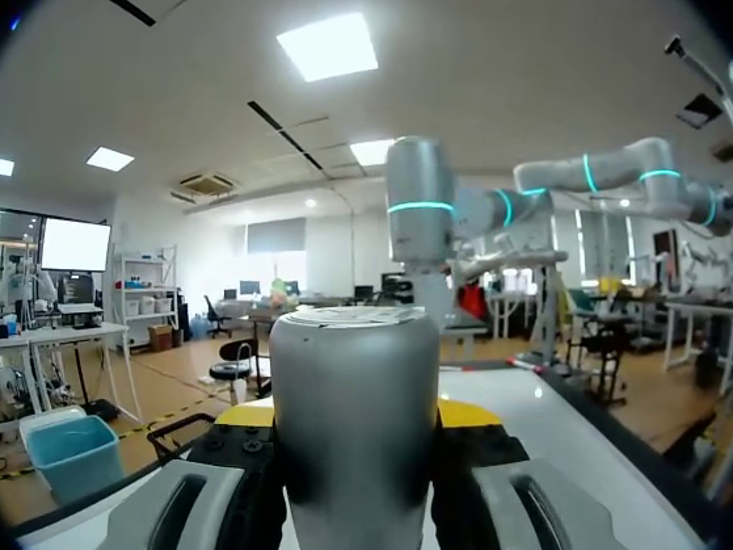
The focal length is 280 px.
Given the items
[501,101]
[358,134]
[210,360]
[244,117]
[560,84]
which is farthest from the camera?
[210,360]

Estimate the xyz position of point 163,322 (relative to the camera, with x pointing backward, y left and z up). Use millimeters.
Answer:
(-3835, 3524, -800)

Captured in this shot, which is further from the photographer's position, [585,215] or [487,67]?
[585,215]

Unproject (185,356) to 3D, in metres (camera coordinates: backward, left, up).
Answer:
(-3.202, 2.555, -1.137)

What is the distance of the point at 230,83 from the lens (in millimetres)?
1678

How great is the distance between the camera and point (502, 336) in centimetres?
422.5

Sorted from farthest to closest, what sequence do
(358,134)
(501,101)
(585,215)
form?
(585,215)
(358,134)
(501,101)

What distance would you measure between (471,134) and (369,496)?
11.034 feet

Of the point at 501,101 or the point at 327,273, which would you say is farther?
the point at 327,273

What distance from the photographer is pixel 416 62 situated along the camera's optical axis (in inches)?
65.16

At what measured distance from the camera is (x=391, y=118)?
2507 millimetres

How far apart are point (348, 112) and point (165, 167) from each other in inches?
99.98

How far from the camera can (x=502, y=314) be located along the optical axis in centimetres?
431.7

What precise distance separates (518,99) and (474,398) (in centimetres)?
266.9

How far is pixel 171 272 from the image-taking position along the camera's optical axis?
13.646 feet

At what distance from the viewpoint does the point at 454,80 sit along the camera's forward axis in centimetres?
183.9

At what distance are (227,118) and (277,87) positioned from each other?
0.689 meters

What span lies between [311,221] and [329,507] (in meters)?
5.297

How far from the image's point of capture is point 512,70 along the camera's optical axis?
1.554m

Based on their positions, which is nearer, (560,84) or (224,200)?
(560,84)

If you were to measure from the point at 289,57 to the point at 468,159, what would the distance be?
2.722m

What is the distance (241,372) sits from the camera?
5.325ft

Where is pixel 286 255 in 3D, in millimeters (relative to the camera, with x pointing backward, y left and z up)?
(-5168, 1530, 380)
